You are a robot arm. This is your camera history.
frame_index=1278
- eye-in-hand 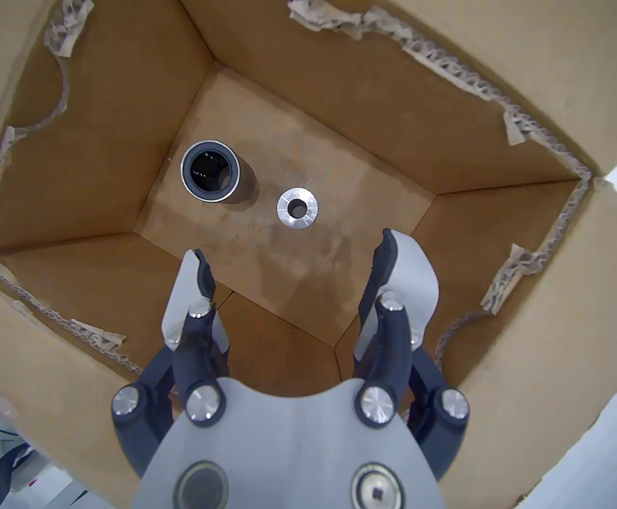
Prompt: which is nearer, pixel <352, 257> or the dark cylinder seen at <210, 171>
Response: The dark cylinder seen at <210, 171>.

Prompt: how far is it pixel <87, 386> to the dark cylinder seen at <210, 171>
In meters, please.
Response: Roughly 0.191 m.

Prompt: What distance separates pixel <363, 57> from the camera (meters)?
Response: Roughly 0.124 m.

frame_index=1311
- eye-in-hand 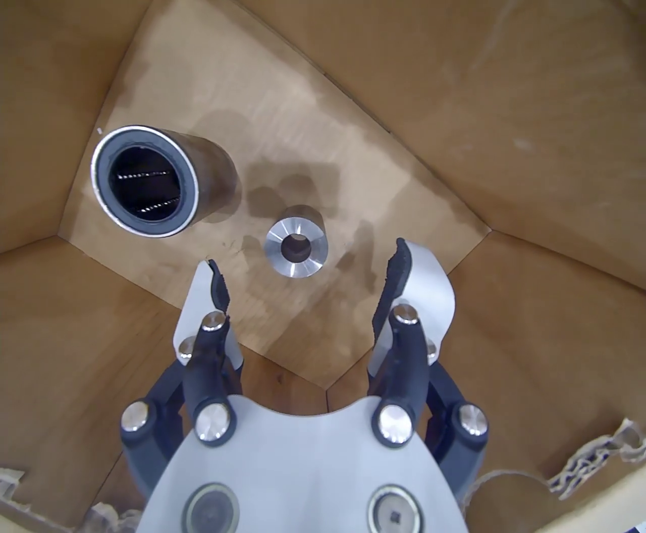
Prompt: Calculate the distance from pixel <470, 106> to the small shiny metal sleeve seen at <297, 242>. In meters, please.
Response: Roughly 0.104 m.

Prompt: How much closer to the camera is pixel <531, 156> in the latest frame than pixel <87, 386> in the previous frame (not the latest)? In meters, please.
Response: 0.046 m.

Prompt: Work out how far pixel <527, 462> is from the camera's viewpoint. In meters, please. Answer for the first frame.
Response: Roughly 0.134 m.

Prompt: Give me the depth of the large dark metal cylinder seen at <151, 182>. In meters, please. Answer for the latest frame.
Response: Roughly 0.133 m.

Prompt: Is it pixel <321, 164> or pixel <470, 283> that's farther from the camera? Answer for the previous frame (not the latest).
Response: Pixel <321, 164>.

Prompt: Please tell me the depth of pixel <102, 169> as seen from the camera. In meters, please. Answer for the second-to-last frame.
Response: Roughly 0.188 m.

